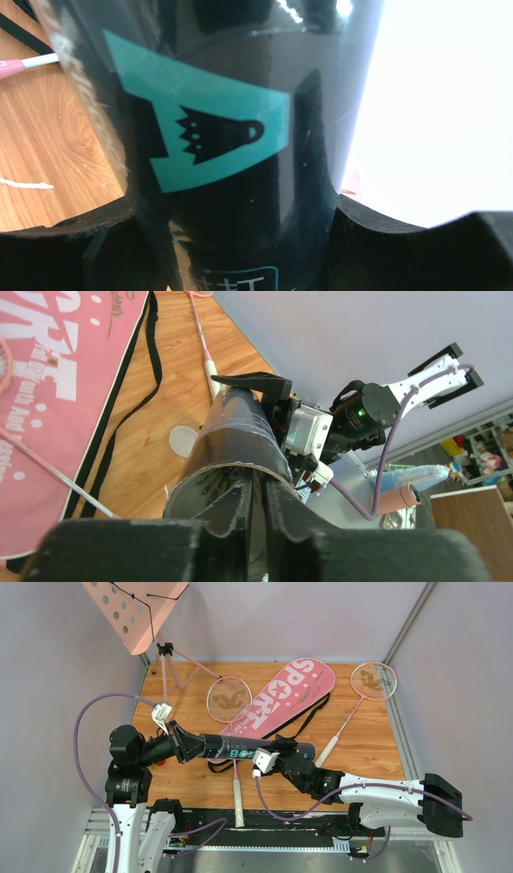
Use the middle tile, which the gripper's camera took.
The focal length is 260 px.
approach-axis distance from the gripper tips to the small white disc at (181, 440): 23.7 cm
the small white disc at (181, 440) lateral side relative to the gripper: left
